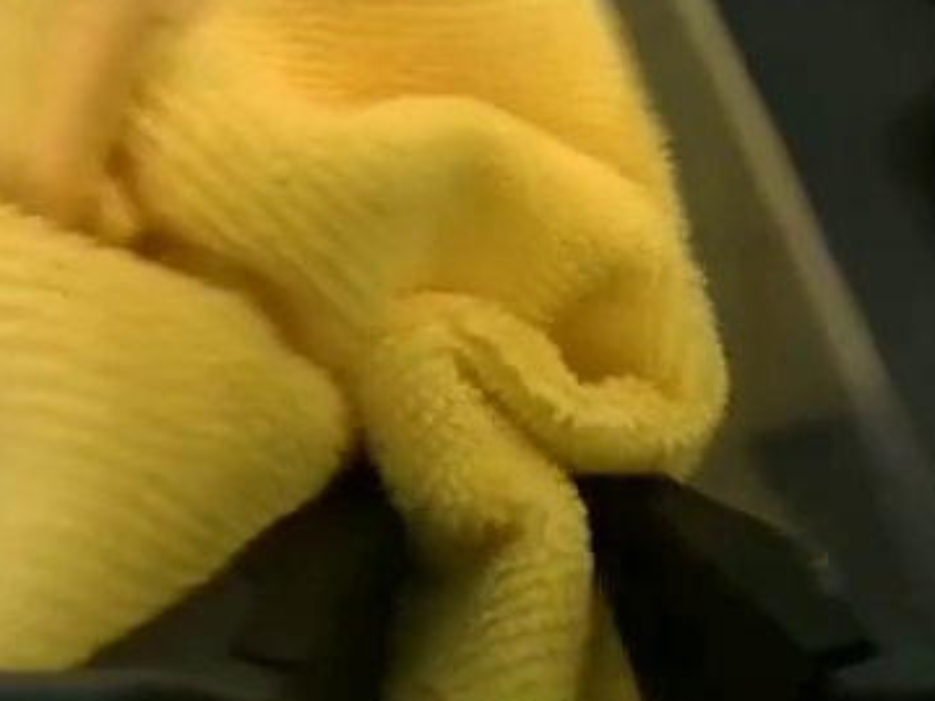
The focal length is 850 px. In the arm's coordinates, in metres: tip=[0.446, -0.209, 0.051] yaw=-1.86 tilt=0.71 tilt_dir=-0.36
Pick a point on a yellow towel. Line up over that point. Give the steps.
Yellow towel: pixel (490, 459)
Spot straight below the gripper: (496, 510)
Error right in the picture ≈ -0.003 m
Error up in the picture ≈ 0.001 m
Picture right, in the arm's axes = (cos(yaw), sin(yaw)) = (cos(-1.86), sin(-1.86)) = (-0.285, -0.958)
Picture up, in the arm's axes = (-sin(yaw), cos(yaw)) = (0.958, -0.285)
Move = error right × picture right + error up × picture up = -0.003 × (-0.285, -0.958) + 0.001 × (0.958, -0.285) = (0.002, 0.003) m
Goal = tip + move = (0.446, -0.209) + (0.002, 0.003) = (0.448, -0.206) m
Distance to move = √(0.002² + 0.003²) = 0.004 m
Lined up to begin with (within 0.02 m)? 0.004 < 0.02, so yes
